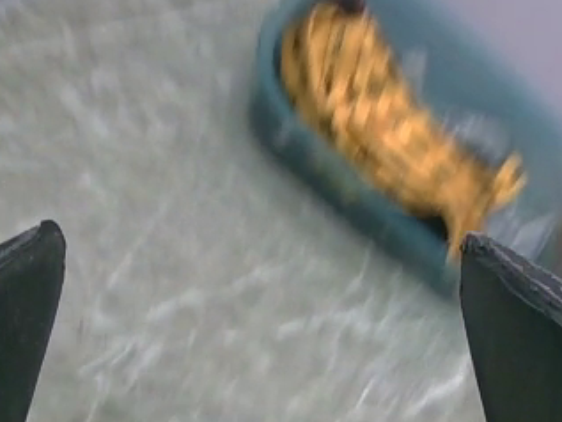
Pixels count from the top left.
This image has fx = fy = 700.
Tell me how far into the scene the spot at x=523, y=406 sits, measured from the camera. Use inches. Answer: That's 4.4 inches.
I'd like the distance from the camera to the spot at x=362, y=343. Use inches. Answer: Roughly 21.9 inches from the viewpoint.
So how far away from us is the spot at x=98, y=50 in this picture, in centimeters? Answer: It's roughly 54.0 centimeters from the lens.
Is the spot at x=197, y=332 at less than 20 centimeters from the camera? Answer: No.
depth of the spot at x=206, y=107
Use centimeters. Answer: Estimated at 57.3 centimeters.
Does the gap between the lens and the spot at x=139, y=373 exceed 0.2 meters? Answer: Yes.
